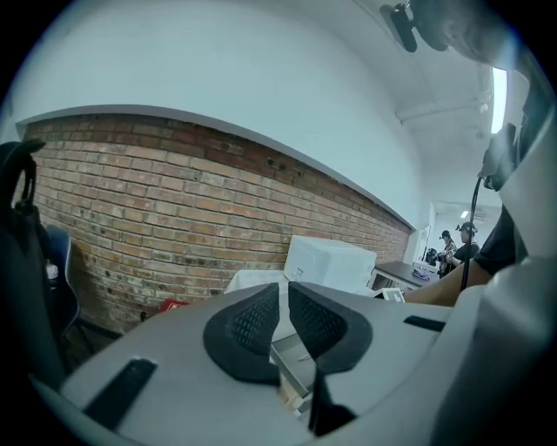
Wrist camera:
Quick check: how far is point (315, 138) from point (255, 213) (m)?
approximately 0.525 m

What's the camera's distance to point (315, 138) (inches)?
approximately 25.0 in

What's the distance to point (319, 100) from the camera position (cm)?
approximately 61.7 cm

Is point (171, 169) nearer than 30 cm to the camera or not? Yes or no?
no

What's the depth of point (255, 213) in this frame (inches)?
approximately 27.4 in

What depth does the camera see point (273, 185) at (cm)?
approximately 72.0 cm

